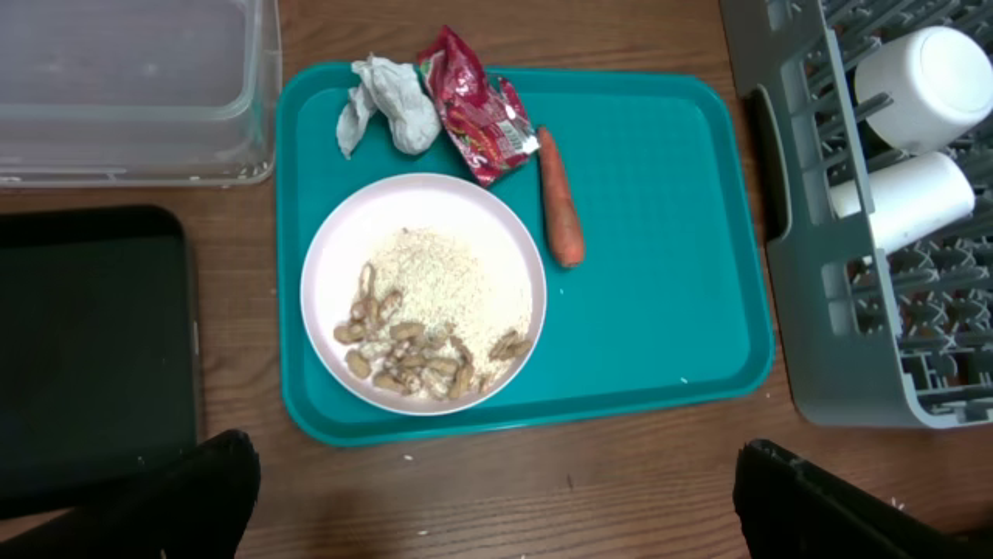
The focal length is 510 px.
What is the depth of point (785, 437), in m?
0.446
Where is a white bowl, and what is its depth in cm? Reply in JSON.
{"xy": [415, 201], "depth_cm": 40.4}
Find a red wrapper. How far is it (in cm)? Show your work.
Pixel: (481, 111)
Endpoints: (436, 39), (516, 167)
Span in the image = sqrt((516 - 436)**2 + (167 - 39)**2) = 151 px
Physical span ~ 12.2 cm
Distance = focal length * physical span / span in the image = 510 * 12.2 / 151 = 41.2 cm
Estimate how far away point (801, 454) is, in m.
0.446
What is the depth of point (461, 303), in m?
0.396
